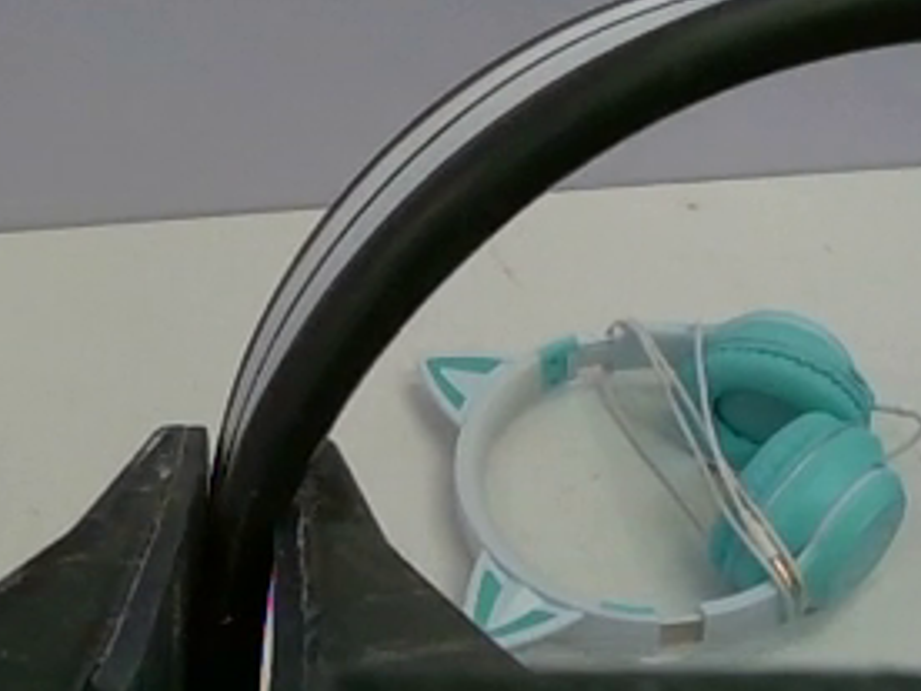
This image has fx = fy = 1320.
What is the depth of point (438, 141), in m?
0.124
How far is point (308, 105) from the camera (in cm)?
72.3
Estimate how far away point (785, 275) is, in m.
0.743
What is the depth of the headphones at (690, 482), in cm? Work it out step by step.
Physical size ~ 18.0 cm
Opposite edges: (464, 522), (882, 449)
Apparent size = sqrt((882 - 464)**2 + (522 - 449)**2) = 424 px
Depth = focal length * physical size / apparent size = 1320 * 18.0 / 424 = 56.0 cm
